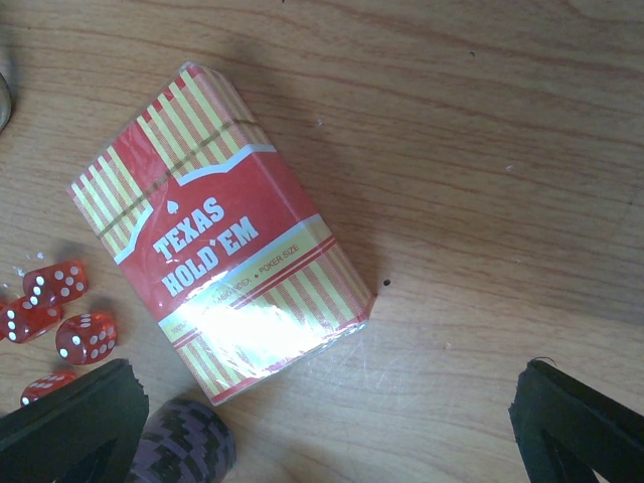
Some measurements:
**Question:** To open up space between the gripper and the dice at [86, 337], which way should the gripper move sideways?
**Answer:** right

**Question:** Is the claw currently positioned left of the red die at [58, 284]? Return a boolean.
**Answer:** False

